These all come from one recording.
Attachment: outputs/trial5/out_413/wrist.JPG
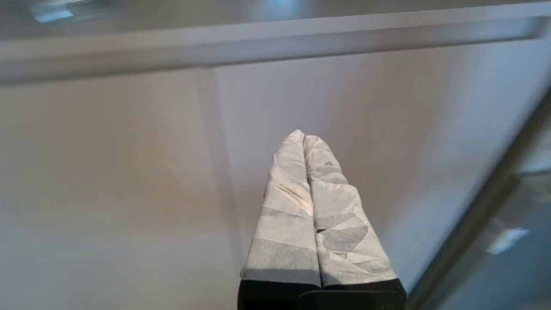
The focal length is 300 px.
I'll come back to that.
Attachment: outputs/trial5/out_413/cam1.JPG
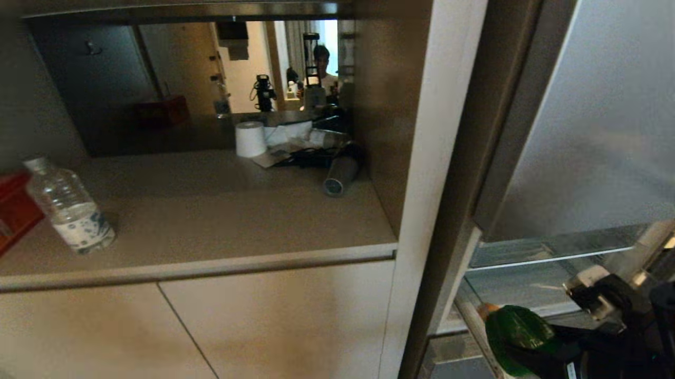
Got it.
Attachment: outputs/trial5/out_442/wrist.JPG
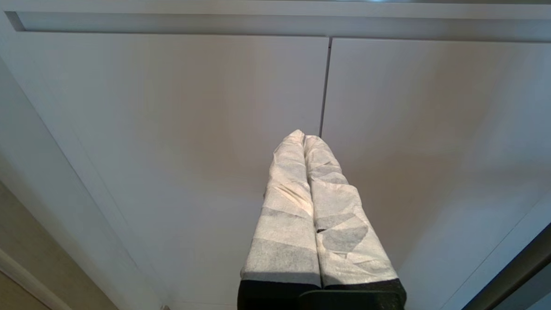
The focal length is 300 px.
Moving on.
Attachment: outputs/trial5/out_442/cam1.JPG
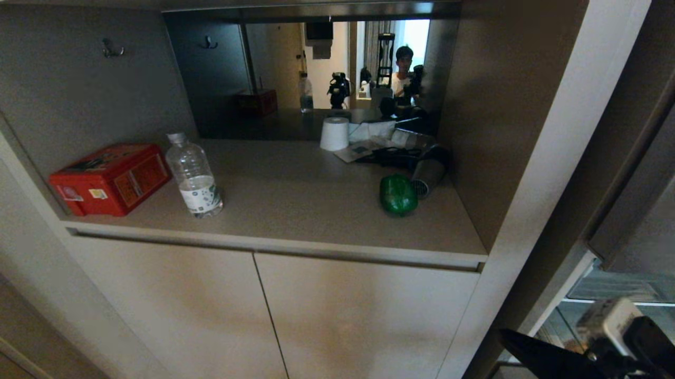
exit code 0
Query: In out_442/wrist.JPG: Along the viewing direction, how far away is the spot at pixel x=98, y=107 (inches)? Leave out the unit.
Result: 20.3
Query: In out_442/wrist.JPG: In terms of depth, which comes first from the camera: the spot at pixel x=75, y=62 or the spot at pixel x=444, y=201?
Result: spot at pixel x=75, y=62
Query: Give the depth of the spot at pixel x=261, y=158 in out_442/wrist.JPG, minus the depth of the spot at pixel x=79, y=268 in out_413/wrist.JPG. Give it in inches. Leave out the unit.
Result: -6.3
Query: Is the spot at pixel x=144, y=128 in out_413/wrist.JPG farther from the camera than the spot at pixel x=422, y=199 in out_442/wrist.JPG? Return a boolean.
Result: false
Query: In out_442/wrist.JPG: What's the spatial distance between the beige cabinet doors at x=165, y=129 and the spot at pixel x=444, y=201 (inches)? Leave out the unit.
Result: 23.0
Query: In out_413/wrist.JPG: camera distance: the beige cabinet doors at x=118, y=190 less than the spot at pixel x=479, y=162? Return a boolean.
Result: true
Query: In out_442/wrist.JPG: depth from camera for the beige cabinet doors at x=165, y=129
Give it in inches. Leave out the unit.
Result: 21.4
